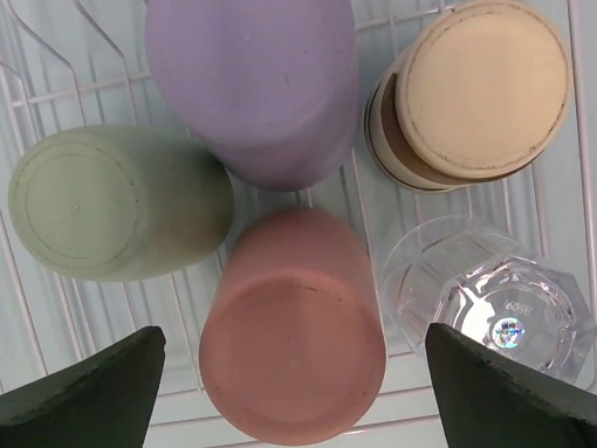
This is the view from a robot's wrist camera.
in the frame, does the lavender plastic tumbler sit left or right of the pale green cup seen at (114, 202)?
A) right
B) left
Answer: A) right
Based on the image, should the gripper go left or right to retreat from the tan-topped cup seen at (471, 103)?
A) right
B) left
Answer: B) left
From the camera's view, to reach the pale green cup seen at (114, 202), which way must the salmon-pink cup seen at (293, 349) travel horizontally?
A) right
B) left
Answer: B) left
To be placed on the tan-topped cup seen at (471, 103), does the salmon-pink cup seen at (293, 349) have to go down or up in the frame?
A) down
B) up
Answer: B) up
